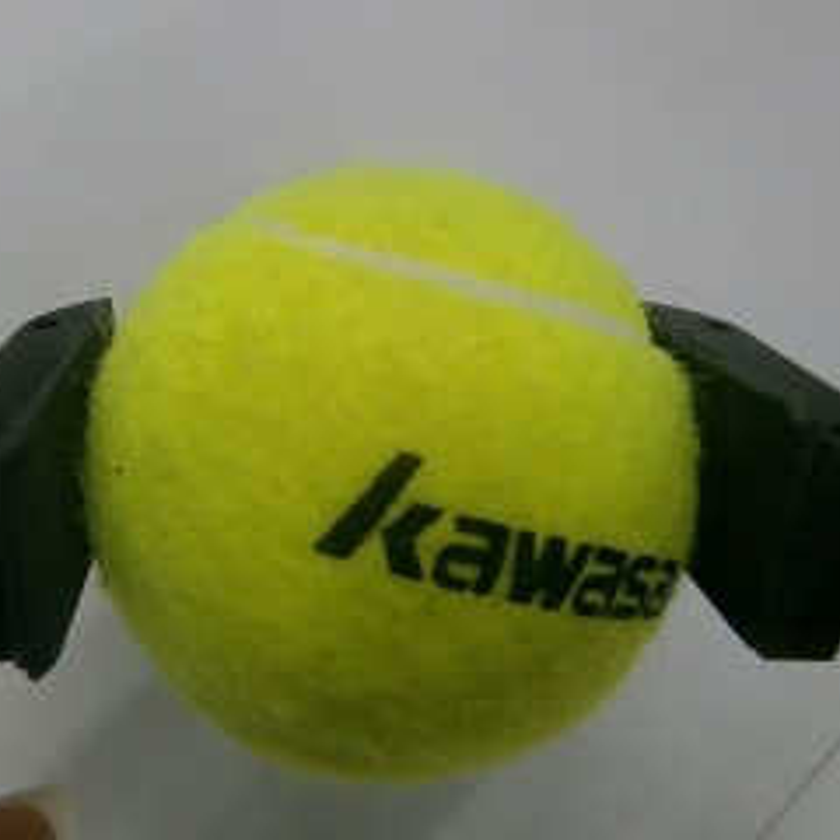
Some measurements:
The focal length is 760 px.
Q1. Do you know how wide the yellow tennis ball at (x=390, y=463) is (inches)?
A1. around 2.5 inches

